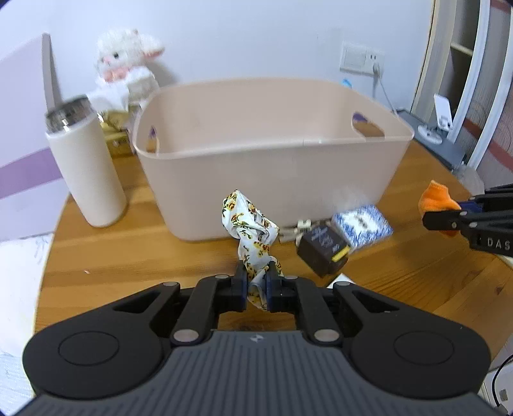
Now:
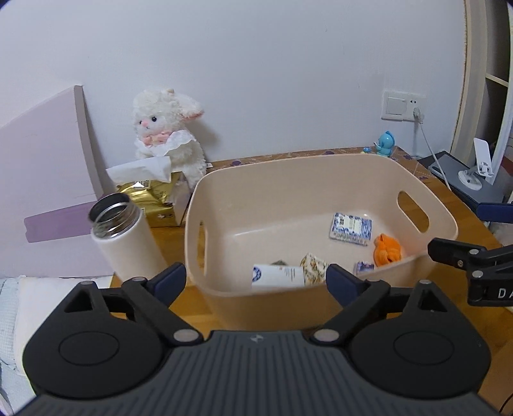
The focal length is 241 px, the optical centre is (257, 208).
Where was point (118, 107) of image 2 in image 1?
[83, 52]
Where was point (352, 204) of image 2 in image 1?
[306, 130]
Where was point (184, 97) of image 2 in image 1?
[146, 37]
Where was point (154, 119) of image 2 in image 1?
[116, 56]
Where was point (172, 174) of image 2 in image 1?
[129, 106]
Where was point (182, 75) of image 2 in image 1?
[146, 20]
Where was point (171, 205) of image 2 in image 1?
[125, 131]
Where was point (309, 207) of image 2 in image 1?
[262, 129]
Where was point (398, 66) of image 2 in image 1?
[359, 23]
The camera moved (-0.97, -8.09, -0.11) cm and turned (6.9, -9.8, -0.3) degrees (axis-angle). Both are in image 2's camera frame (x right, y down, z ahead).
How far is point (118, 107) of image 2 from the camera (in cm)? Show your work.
In image 1: (83, 52)
Lens distortion: too large to triangulate
Estimated depth ≈ 47.1 cm
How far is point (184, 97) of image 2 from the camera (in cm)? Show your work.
In image 1: (146, 37)
Lens distortion: too large to triangulate
Estimated depth ≈ 43.2 cm
